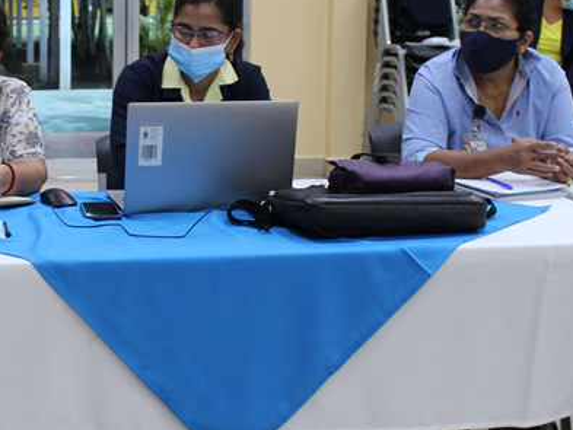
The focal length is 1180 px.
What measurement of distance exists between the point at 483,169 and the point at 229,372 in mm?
1205

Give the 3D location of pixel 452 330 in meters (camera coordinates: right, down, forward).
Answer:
(0.33, 0.23, 2.43)

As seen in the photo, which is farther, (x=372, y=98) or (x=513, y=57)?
(x=372, y=98)

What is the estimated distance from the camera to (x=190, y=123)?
2492 mm

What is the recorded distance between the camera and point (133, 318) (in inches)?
87.6

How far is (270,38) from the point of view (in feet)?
22.6

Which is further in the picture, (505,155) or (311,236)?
(505,155)

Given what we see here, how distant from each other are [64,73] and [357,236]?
4789 mm

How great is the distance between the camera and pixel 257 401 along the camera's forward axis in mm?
2325

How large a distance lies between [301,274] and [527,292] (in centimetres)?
48

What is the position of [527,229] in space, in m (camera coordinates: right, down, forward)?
(0.50, 0.03, 2.58)

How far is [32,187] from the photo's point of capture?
9.66ft

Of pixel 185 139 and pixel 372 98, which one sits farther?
pixel 372 98

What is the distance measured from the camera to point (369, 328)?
234 cm

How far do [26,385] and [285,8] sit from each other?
4.95m

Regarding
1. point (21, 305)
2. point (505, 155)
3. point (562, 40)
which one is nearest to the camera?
point (21, 305)

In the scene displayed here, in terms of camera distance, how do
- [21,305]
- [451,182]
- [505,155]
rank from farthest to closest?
[505,155] → [451,182] → [21,305]

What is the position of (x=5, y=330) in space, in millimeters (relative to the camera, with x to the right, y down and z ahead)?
(-527, 218, 2177)

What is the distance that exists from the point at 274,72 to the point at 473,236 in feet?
14.9

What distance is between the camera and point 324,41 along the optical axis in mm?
6975

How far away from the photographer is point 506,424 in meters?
2.49

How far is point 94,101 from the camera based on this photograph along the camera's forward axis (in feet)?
22.9

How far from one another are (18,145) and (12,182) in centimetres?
16
